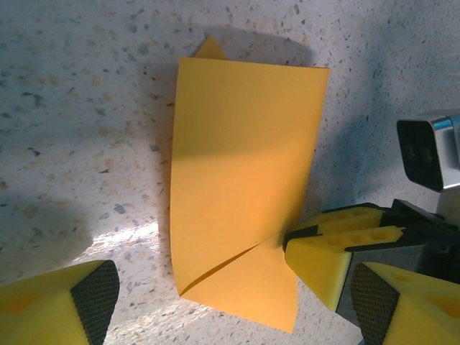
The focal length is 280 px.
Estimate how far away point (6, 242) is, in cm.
8.5
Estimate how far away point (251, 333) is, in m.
0.189
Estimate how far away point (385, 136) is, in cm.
24.4
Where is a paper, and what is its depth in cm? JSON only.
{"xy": [244, 180], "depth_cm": 14.0}
